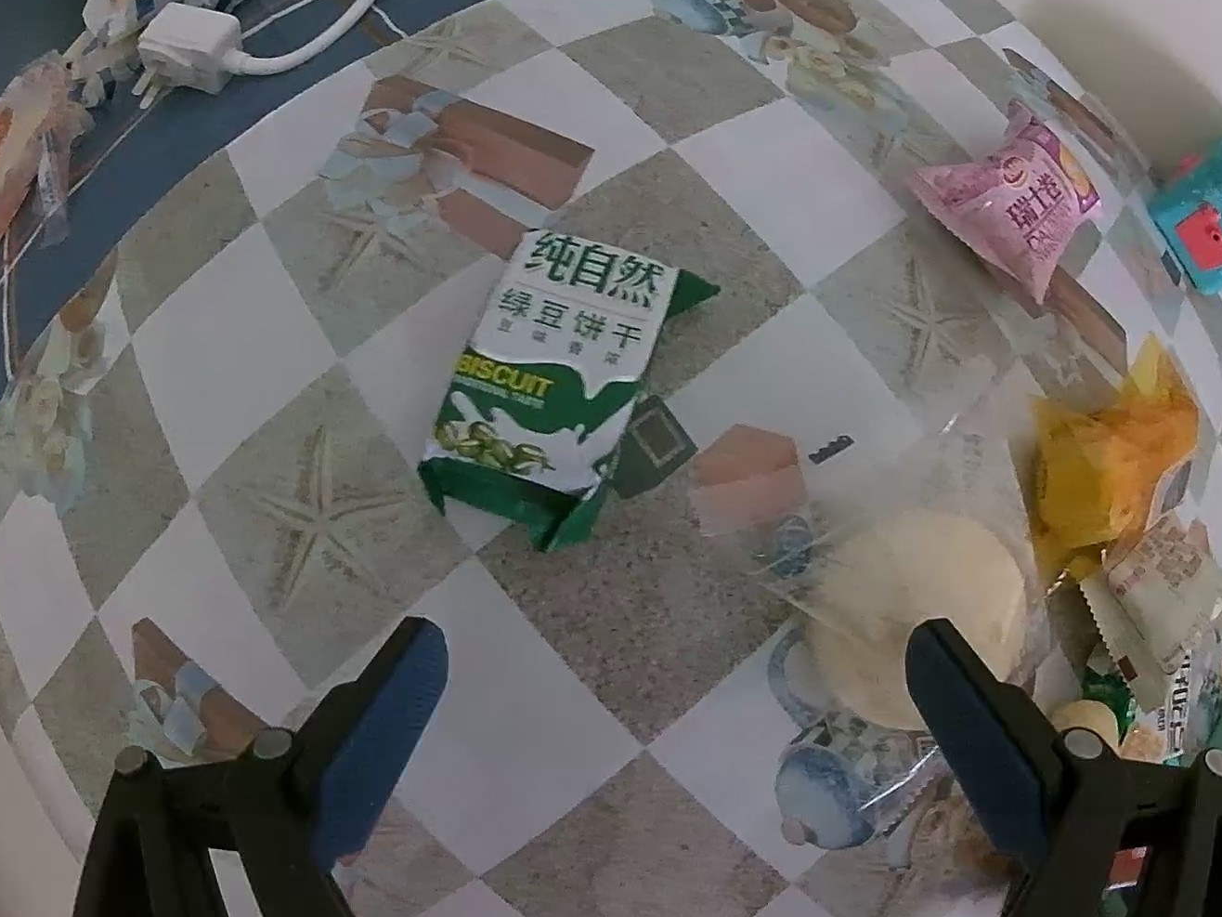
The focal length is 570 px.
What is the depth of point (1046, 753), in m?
0.06
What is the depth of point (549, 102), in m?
0.17
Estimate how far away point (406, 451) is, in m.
0.14
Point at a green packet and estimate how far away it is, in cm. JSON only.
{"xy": [548, 376], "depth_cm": 12.3}
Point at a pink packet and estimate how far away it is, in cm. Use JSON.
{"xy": [1018, 204], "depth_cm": 15.5}
